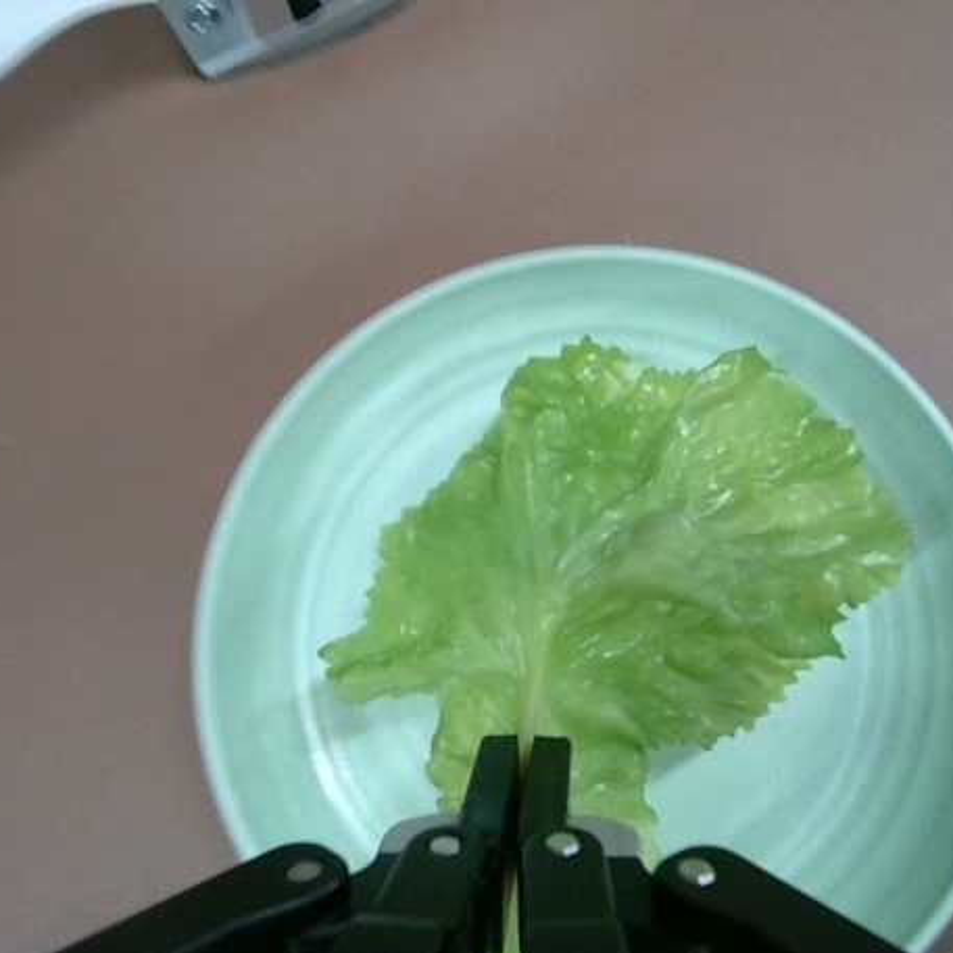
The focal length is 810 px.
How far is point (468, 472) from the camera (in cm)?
19.8
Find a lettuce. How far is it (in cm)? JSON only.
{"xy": [632, 564], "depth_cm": 18.1}
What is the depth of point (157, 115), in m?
0.26
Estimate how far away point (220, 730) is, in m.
0.18
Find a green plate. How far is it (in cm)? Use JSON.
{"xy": [307, 493], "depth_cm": 21.2}
